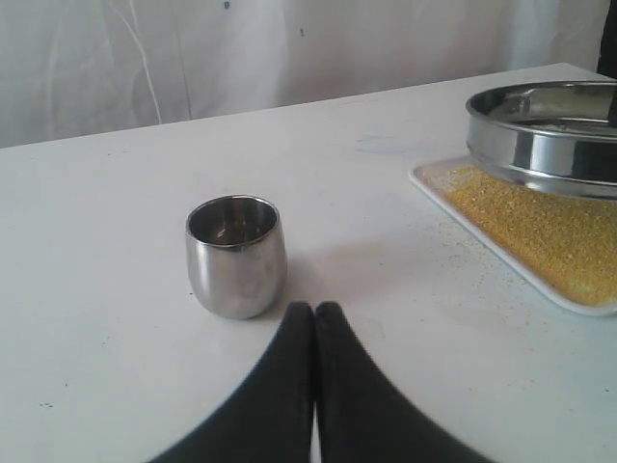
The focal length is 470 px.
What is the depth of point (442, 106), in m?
0.747
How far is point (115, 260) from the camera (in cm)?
41.7
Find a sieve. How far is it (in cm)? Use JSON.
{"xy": [540, 149], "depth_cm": 30.8}
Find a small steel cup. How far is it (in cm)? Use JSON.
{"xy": [235, 254], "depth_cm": 31.2}
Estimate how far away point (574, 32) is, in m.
0.957
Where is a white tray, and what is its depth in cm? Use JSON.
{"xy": [501, 252], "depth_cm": 41.5}
